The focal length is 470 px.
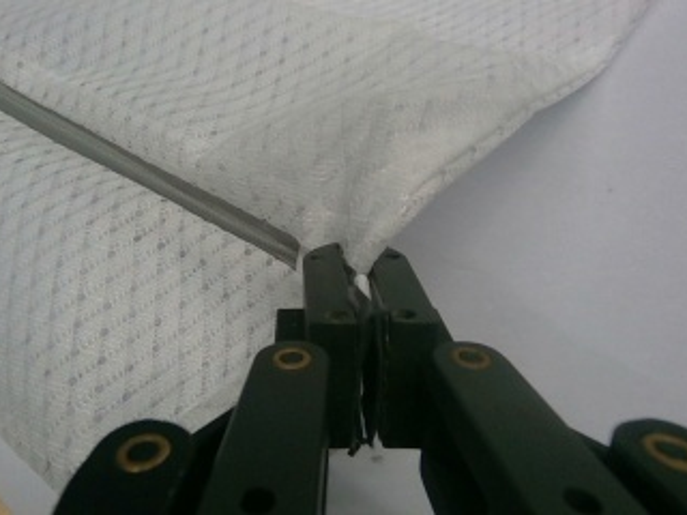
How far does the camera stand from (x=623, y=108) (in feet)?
0.539

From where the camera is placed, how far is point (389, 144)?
123 mm

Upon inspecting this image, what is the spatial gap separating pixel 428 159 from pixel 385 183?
0.042 feet

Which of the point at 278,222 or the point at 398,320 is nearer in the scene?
the point at 398,320

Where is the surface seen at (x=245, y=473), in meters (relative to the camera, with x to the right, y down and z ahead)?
(-0.011, 0.023, 0.050)

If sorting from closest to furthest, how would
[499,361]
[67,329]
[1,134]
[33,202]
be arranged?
[499,361], [67,329], [33,202], [1,134]

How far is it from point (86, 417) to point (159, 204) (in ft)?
0.197

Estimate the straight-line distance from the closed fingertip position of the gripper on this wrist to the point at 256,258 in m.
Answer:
0.024

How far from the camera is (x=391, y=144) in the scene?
12.2 cm

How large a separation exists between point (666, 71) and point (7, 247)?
0.222 metres

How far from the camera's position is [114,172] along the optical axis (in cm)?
14.2

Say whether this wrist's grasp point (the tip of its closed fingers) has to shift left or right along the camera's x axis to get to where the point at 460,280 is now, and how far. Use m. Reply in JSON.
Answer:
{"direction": "right", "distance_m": 0.033}

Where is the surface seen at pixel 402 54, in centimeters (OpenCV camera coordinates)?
(2.0, -7.0, 16.3)

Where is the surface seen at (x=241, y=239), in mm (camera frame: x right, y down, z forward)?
(-27, -5, 122)

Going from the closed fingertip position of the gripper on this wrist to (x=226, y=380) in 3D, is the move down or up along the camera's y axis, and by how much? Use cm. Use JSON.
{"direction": "down", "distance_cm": 2.1}

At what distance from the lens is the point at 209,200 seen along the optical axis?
0.132m

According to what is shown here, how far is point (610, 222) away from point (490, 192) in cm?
3.6

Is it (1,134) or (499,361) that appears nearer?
(499,361)

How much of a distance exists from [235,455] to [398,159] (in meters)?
0.083

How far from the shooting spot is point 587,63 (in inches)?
6.74

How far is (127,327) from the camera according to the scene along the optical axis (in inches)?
4.28

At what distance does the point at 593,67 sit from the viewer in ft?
0.559

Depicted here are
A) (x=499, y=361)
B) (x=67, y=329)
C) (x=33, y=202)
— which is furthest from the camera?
(x=33, y=202)

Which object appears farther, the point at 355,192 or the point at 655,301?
the point at 655,301

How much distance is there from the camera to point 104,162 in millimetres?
147

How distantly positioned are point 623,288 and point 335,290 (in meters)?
0.097

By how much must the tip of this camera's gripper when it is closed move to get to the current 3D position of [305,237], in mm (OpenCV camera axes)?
(-10, -11, 2)
